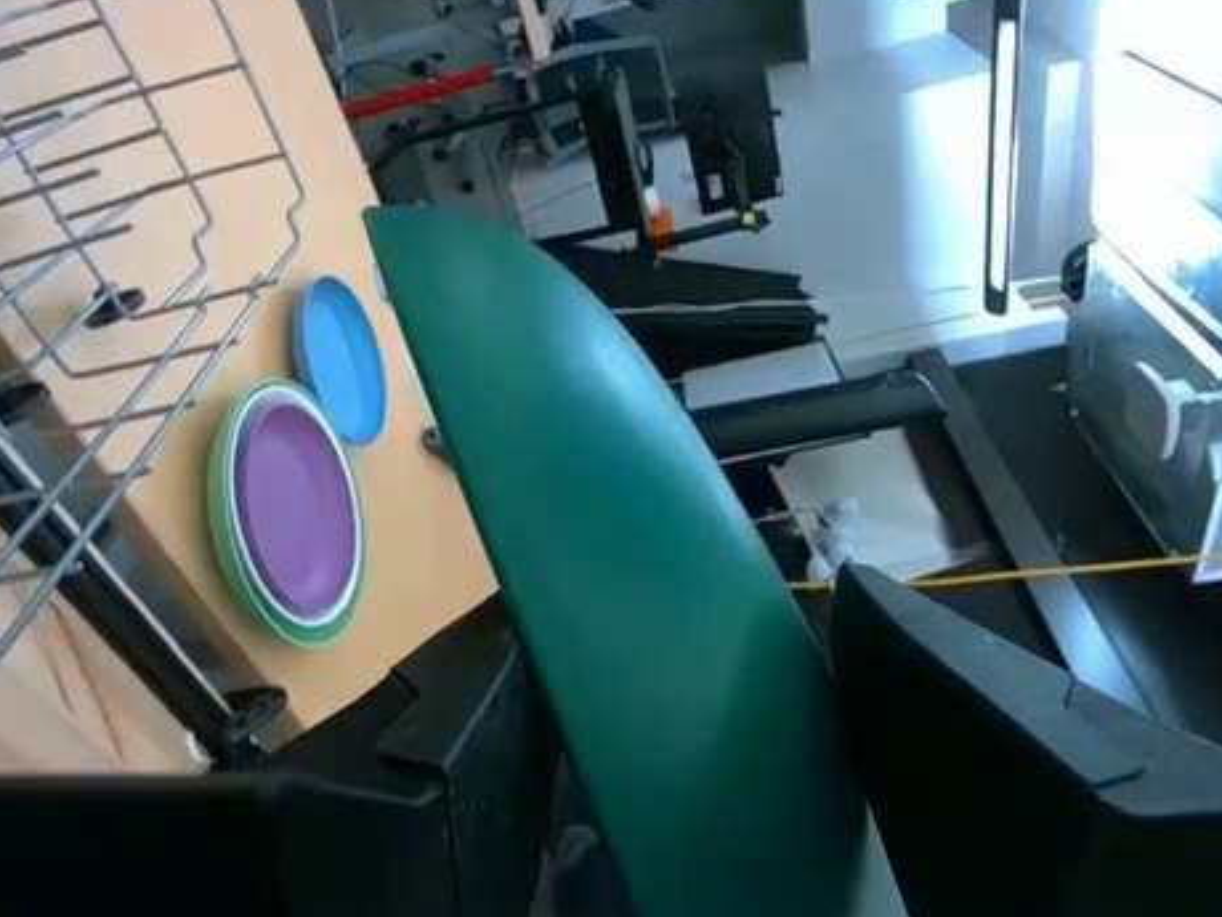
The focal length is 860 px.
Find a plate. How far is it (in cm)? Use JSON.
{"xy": [338, 354], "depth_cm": 98.8}
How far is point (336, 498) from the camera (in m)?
0.87
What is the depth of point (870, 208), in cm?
389.3
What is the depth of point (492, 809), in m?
0.07
